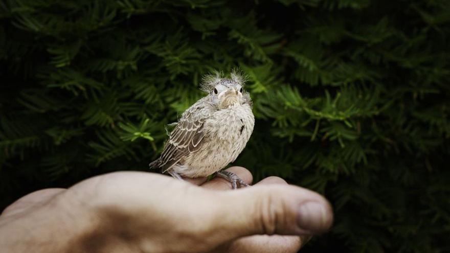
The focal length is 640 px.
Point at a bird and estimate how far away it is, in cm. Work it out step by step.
Pixel: (210, 131)
Opposite edges: (180, 179), (244, 76)
Size in the image = √((244 - 180)² + (179 - 76)²) = 121 px
Actual size ≈ 7.0 cm
Distance from the camera = focal length · actual size / size in the image = 640 · 7.0 / 121 = 37.0 cm
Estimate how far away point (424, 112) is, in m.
0.462
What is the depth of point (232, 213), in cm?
27.3
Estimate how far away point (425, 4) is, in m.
0.468
